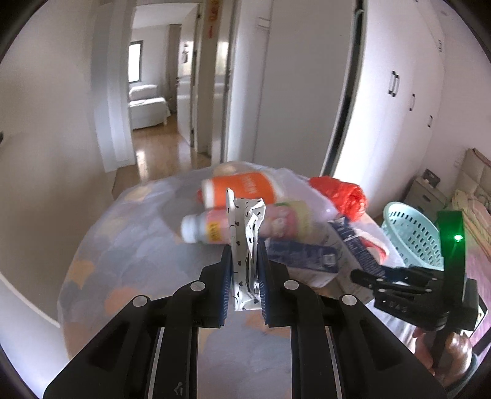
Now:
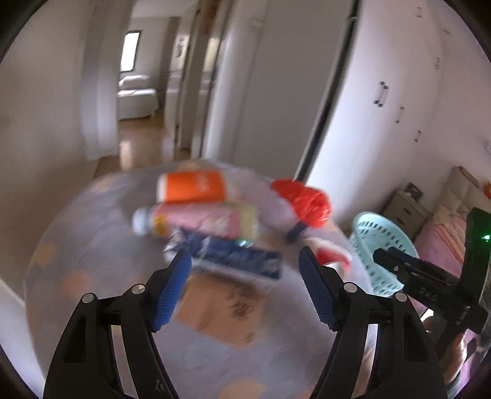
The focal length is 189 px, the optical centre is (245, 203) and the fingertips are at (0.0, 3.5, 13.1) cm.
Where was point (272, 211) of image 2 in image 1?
[314, 209]
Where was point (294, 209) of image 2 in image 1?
[334, 204]
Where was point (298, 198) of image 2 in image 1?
[337, 193]
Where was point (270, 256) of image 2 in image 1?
[326, 252]
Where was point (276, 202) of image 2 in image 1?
[317, 199]
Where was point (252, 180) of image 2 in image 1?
[292, 179]
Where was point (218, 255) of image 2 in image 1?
[280, 255]
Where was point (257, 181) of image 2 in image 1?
[296, 180]
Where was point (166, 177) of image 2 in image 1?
[212, 182]
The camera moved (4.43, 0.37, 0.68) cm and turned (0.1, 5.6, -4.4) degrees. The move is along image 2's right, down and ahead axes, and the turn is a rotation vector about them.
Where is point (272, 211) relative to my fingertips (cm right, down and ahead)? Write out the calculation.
Same point in image 1: (314, 209)
Lens distortion: too large to triangulate
Depth ≈ 30.9 cm
Right of the camera = (x - centre x) · depth / focal length = (272 - 245) · 30.9 / 189 = 4.4 cm
Down from the camera = (y - centre y) · depth / focal length = (211 - 203) · 30.9 / 189 = 1.3 cm
From the fingertips = (right, down, depth) - fingertips = (4.4, 1.3, 30.9) - (0.0, 3.5, 13.1) = (4.4, -2.2, 17.8) cm
Would closing now pinch that exact spot? no
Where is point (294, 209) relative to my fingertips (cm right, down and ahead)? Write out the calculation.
Same point in image 1: (334, 204)
Lens distortion: too large to triangulate
Depth ≈ 34.1 cm
Right of the camera ≈ 9.0 cm
Down from the camera ≈ 1.2 cm
From the fingertips = (right, down, depth) - fingertips = (9.0, 1.2, 34.1) - (0.0, 3.5, 13.1) = (9.0, -2.3, 21.0) cm
Would closing now pinch that exact spot? no
